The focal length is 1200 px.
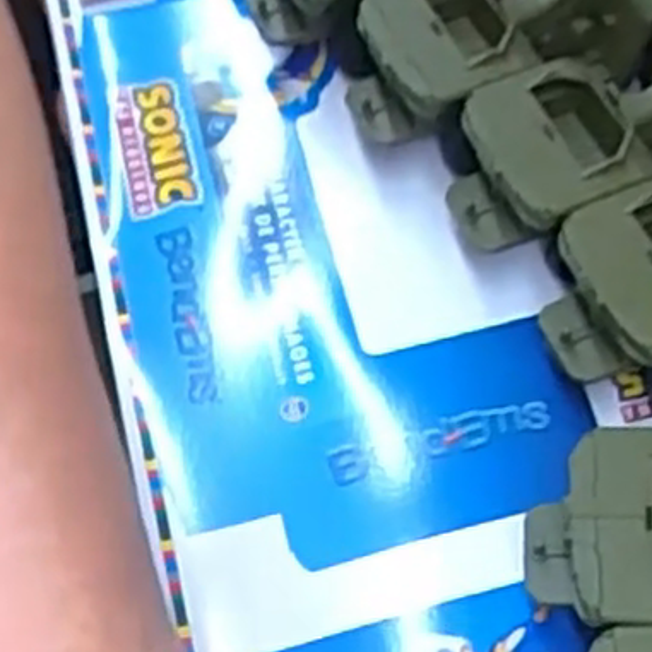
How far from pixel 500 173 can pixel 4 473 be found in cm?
37.9

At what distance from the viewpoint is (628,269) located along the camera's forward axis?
49.3cm

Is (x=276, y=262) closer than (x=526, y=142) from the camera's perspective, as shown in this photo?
No

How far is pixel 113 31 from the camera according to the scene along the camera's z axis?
0.699 m

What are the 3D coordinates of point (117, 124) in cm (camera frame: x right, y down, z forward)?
(-10.9, -10.5, 65.6)

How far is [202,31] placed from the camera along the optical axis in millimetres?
702

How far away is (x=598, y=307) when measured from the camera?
485 millimetres

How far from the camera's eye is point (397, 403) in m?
0.546

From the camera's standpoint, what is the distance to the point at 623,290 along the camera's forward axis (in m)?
0.488

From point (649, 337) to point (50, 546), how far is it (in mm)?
344

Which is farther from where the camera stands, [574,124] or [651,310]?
[574,124]

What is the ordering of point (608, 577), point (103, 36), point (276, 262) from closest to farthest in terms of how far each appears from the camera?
1. point (608, 577)
2. point (276, 262)
3. point (103, 36)

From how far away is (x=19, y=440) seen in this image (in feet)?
0.569

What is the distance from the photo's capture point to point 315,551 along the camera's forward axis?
510mm

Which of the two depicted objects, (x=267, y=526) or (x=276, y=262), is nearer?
(x=267, y=526)

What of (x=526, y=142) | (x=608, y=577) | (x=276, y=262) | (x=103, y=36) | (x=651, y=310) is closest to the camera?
(x=608, y=577)

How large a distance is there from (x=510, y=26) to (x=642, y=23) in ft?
0.222

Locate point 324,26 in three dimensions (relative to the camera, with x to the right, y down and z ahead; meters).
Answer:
(0.000, -0.148, 0.615)

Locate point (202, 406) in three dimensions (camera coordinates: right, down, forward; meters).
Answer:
(-0.056, 0.037, 0.556)

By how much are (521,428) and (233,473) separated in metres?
0.129

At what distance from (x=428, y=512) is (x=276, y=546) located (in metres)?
0.067

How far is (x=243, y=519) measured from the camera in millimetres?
523

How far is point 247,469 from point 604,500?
0.561ft
